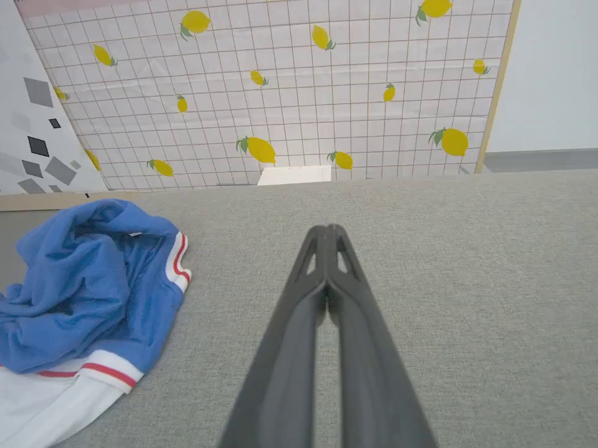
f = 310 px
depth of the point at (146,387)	230 millimeters
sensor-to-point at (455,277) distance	270 millimeters
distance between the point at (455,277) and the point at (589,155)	1275 millimeters
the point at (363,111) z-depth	854 millimeters
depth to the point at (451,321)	238 millimeters
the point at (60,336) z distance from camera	224 millimeters
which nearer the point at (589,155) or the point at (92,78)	the point at (92,78)
